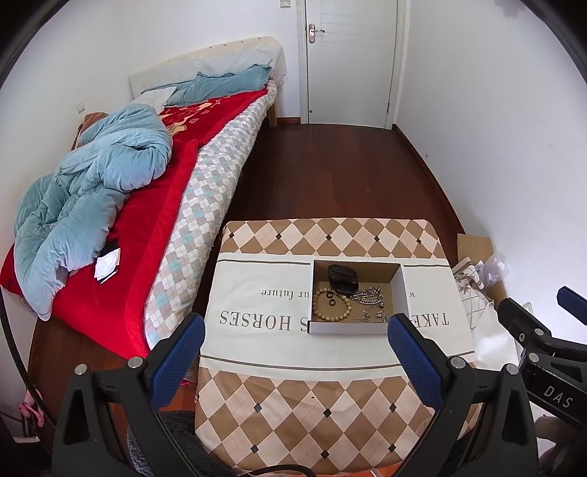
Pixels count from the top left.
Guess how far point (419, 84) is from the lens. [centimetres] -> 124.6 cm
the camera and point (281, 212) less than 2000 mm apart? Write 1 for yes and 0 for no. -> 1
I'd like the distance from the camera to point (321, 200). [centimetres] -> 130.6 cm
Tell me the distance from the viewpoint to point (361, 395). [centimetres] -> 32.6 cm
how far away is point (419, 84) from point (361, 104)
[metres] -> 0.665 m
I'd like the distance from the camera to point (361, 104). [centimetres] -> 180.1 cm
